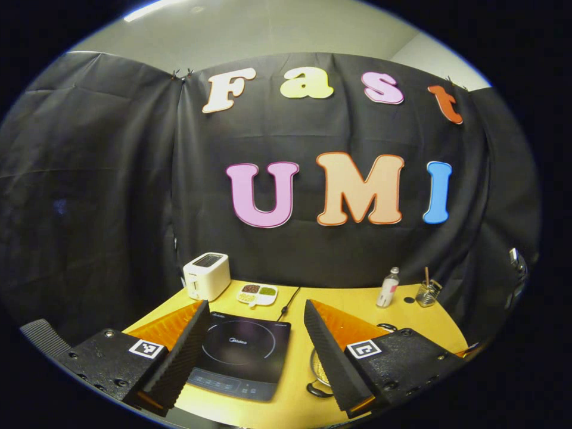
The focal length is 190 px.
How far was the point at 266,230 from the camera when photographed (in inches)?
30.56

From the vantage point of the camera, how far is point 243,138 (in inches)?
29.33

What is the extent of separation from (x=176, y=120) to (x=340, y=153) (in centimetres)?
88.8

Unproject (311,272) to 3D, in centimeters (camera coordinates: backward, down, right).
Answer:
(-76.1, 27.4, 11.4)

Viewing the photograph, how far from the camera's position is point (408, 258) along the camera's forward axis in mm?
676

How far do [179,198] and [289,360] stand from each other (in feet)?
2.983

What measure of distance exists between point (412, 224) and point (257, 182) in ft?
2.186

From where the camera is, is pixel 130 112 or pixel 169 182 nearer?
pixel 130 112

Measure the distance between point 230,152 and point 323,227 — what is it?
52.9 cm

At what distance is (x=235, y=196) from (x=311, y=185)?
323 mm

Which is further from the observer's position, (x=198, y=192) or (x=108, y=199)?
(x=198, y=192)

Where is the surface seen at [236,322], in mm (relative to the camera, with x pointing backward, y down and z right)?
(-448, 350, -129)

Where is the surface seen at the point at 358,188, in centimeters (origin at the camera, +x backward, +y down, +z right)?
(-66.9, -10.8, 27.4)

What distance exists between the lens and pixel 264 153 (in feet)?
2.400

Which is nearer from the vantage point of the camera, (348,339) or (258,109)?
(348,339)

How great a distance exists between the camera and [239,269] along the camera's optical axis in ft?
2.701

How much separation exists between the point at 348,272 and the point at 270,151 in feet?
2.126

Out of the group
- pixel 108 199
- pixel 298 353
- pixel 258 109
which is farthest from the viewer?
pixel 258 109

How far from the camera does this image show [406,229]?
656mm

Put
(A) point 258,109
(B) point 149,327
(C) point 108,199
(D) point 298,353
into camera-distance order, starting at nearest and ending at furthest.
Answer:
(B) point 149,327
(D) point 298,353
(C) point 108,199
(A) point 258,109

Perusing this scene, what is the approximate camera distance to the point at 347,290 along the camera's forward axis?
0.724 m

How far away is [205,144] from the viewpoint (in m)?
0.789

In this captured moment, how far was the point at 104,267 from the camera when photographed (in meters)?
0.466
